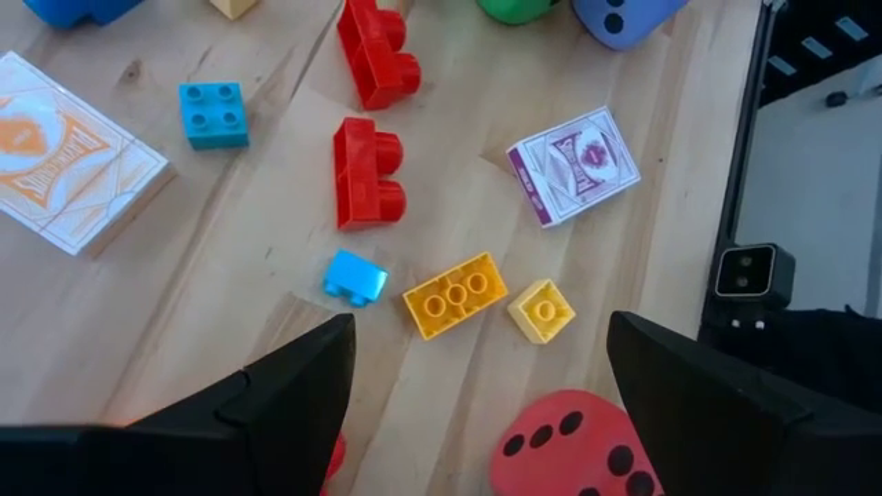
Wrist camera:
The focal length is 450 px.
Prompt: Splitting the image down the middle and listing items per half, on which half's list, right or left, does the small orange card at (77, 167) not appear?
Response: Right.

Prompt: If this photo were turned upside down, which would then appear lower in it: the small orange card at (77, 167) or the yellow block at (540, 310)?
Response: The small orange card.

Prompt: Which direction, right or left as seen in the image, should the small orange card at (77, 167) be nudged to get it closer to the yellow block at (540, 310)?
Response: Right.

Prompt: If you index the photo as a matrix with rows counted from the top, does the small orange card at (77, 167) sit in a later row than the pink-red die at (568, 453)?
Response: No.

